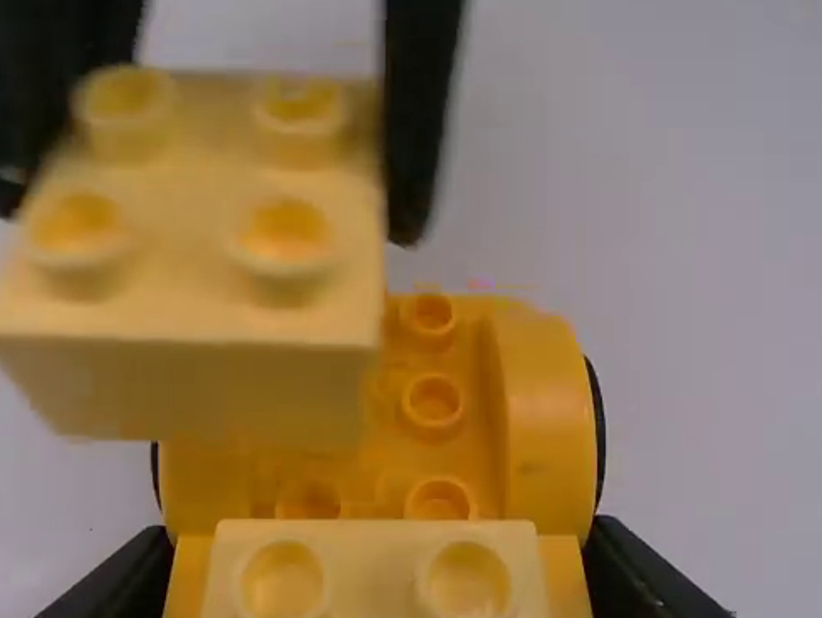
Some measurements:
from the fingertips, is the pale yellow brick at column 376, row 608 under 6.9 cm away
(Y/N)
Y
